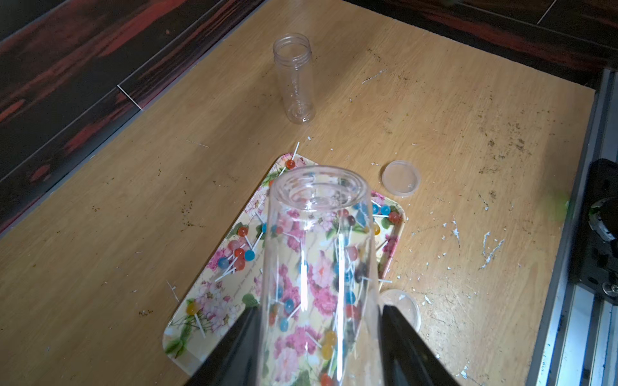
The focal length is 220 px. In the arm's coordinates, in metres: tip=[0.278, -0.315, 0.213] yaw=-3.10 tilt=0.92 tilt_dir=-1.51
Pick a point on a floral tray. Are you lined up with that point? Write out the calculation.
Floral tray: at (215, 300)
Where the gripper would land if it went straight down: (317, 318)
Offset right in the image ≈ -0.137 m
Offset up in the image ≈ 0.013 m
Image right, in the arm's axes = (cos(yaw), sin(yaw)) = (cos(-3.10), sin(-3.10)) = (-0.999, -0.042)
Image up, in the arm's axes = (-sin(yaw), cos(yaw)) = (0.042, -0.999)
Move = offset right × image right + offset up × image up = -0.137 × (-0.999, -0.042) + 0.013 × (0.042, -0.999) = (0.137, -0.007) m
Goal = tip + move = (0.278, -0.315) + (0.137, -0.007) = (0.415, -0.322) m
Length of the move = √(0.137² + (-0.007)²) = 0.137 m
Lined up (within 0.02 m)? 0.137 ≥ 0.02, so no
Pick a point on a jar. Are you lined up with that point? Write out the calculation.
Jar: at (290, 49)
Where the gripper would land if it went straight down: (317, 318)
Offset right in the image ≈ -0.036 m
Offset up in the image ≈ 0.306 m
Image right, in the arm's axes = (cos(yaw), sin(yaw)) = (cos(-3.10), sin(-3.10)) = (-0.999, -0.042)
Image up, in the arm's axes = (-sin(yaw), cos(yaw)) = (0.042, -0.999)
Move = offset right × image right + offset up × image up = -0.036 × (-0.999, -0.042) + 0.306 × (0.042, -0.999) = (0.049, -0.304) m
Goal = tip + move = (0.278, -0.315) + (0.049, -0.304) = (0.327, -0.619) m
Length of the move = √(0.049² + (-0.304)²) = 0.308 m
Lined up (within 0.02 m)? 0.308 ≥ 0.02, so no
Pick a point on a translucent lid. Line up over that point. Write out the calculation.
Translucent lid: at (400, 174)
Where the gripper would land if it went straight down: (317, 318)
Offset right in the image ≈ 0.128 m
Offset up in the image ≈ 0.181 m
Image right, in the arm's axes = (cos(yaw), sin(yaw)) = (cos(-3.10), sin(-3.10)) = (-0.999, -0.042)
Image up, in the arm's axes = (-sin(yaw), cos(yaw)) = (0.042, -0.999)
Move = offset right × image right + offset up × image up = 0.128 × (-0.999, -0.042) + 0.181 × (0.042, -0.999) = (-0.120, -0.186) m
Goal = tip + move = (0.278, -0.315) + (-0.120, -0.186) = (0.158, -0.501) m
Length of the move = √((-0.120)² + (-0.186)²) = 0.221 m
Lined up before the move (within 0.02 m)? 0.221 ≥ 0.02, so no
